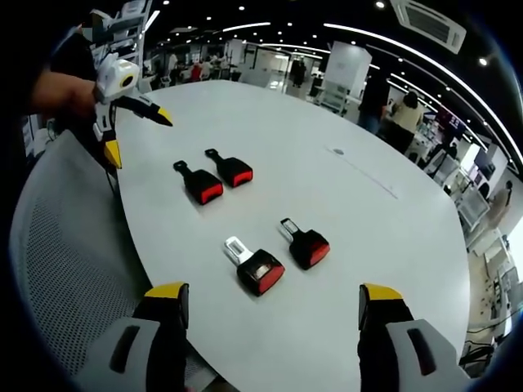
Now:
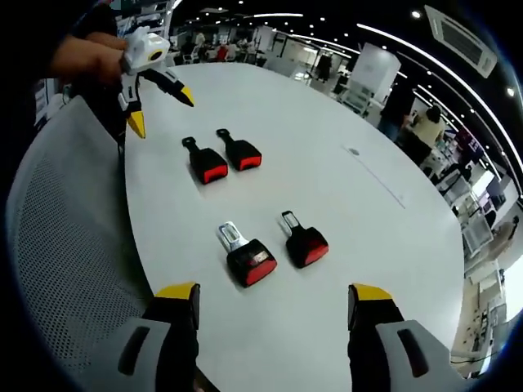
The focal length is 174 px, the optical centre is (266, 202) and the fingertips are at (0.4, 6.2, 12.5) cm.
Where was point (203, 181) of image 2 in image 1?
[200, 202]
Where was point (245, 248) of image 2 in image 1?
[253, 259]
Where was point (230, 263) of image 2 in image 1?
[241, 275]
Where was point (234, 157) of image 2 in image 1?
[226, 174]
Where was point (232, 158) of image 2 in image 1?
[224, 175]
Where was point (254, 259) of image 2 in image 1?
[263, 268]
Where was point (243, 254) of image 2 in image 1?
[251, 265]
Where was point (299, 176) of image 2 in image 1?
[291, 184]
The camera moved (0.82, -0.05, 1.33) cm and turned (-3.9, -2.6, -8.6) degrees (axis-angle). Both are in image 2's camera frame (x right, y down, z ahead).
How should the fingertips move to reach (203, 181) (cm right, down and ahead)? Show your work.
Match in image 1: (200, 202)
Lens distortion: small
Without the rotation = (200, 202) rotated by (3.9, 2.6, 8.6) degrees = (210, 181)
Parallax in x = 210 - 203 = 7 px, too small to triangulate
Estimated depth ≈ 28.1 cm
Right of the camera ≈ -10.8 cm
Down from the camera ≈ -3.5 cm
Offset = (right, down, depth) - fingertips = (-10.8, -3.5, 28.1) - (0.4, 6.2, 12.5) = (-11.2, -9.7, 15.6) cm
Would closing now pinch that exact spot? no
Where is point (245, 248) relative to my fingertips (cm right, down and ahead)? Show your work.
Match in image 1: (253, 259)
Lens distortion: small
Without the rotation = (253, 259) rotated by (3.9, 2.6, 8.6) degrees = (254, 244)
Parallax in x = 254 - 245 = 9 px, too small to triangulate
Estimated depth ≈ 20.8 cm
Right of the camera ≈ -2.6 cm
Down from the camera ≈ 5.7 cm
Offset = (right, down, depth) - fingertips = (-2.6, 5.7, 20.8) - (0.4, 6.2, 12.5) = (-3.0, -0.5, 8.3) cm
Would closing now pinch that exact spot? no
